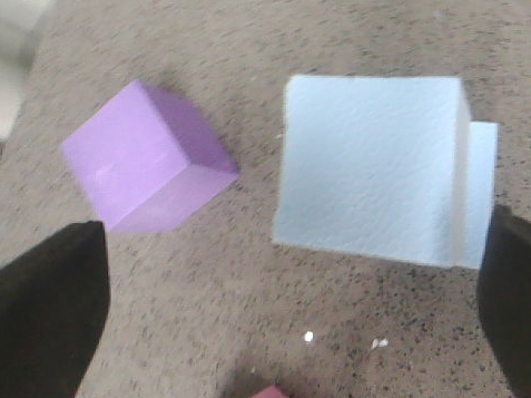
Question: Which way would a fan aimed from the block at pixel (376, 158) at the light purple cube at pixel (147, 158) push the air, right or left as seen by the camera?
Answer: left

Question: Would you need to add to the block at pixel (376, 158)'s x-coordinate to reach the centre's x?
Answer: no

Question: Would the light purple cube at pixel (147, 158) be right of centre in a horizontally flipped copy of this image?
Answer: yes

Question: Switching sharp focus from the block at pixel (376, 158) to the light purple cube at pixel (147, 158), should the focus distance move farther or nearer?
Answer: farther

